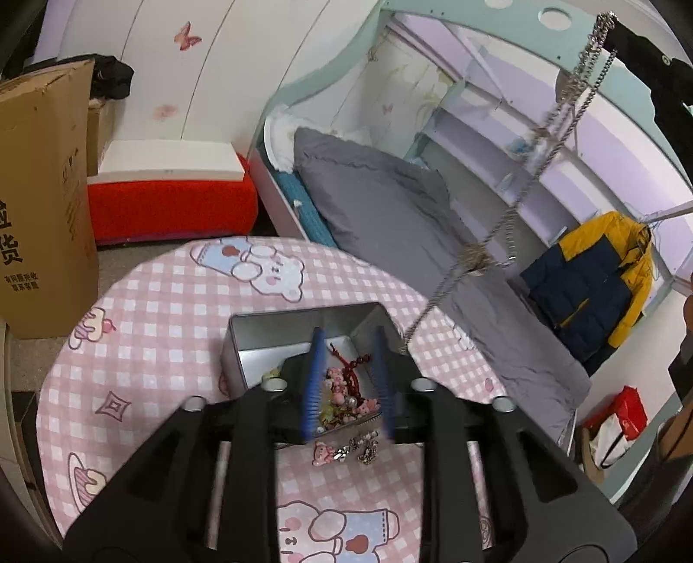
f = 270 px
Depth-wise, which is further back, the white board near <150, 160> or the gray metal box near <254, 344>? white board
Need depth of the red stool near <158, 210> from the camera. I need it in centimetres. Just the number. 82
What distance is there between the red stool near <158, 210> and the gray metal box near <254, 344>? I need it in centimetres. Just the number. 93
